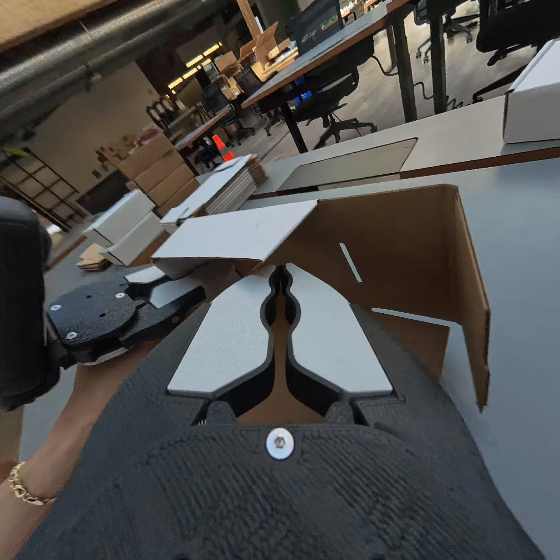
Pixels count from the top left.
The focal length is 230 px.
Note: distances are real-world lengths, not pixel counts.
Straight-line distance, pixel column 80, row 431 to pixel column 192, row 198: 20.1 inches.
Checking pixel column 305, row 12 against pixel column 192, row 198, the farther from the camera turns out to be pixel column 305, row 12.
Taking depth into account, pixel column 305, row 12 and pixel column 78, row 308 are 113.1 inches apart.
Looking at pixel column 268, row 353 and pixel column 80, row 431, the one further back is pixel column 80, row 431.
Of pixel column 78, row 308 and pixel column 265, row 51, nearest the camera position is pixel column 78, row 308.
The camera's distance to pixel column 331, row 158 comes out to 18.9 inches.
